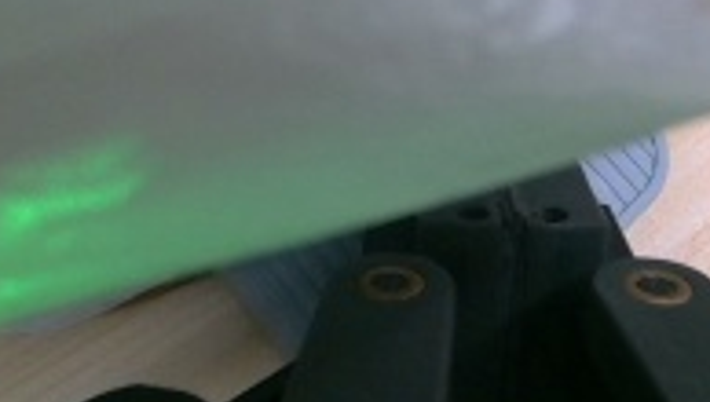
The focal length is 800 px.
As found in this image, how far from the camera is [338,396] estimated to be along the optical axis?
0.059 meters

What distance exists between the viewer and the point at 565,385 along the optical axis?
78mm

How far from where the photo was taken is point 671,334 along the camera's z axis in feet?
0.209

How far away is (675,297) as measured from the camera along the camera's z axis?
0.228 feet

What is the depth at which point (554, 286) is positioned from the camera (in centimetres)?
7.7

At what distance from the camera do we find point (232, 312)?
99mm

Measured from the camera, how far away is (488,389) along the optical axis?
3.10 inches

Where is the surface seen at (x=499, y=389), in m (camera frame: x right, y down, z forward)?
(0.014, 0.018, 0.079)

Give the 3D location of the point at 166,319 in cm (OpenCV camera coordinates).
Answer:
(-2.3, 1.4, 10.0)

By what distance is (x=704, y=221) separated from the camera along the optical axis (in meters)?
0.131

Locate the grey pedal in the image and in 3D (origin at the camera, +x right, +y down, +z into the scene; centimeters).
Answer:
(627, 169), at (4.0, -0.5, 11.4)
